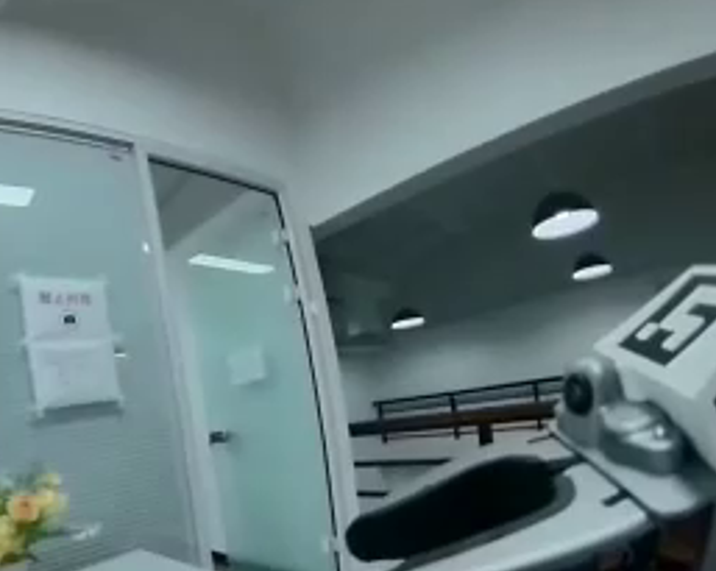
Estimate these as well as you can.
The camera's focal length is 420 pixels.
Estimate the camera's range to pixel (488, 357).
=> ~558 centimeters
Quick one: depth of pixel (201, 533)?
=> ~134 centimeters
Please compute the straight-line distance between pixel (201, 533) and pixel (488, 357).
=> ~475 centimeters
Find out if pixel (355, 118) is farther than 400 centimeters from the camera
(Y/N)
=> N
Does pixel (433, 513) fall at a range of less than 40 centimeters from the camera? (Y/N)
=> Y
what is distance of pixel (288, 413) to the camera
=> ~235 centimeters
